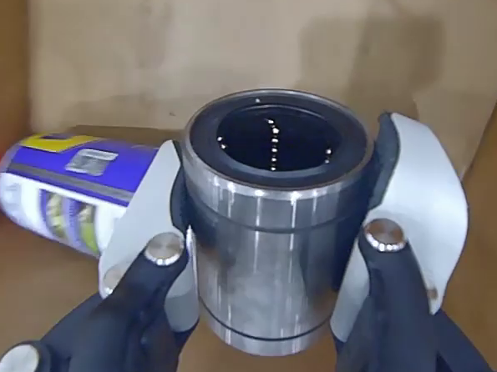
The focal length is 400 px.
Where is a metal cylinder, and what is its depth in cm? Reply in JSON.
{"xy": [278, 237], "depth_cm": 9.5}
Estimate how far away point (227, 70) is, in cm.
23.8
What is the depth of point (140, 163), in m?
0.21
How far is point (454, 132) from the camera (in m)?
0.22
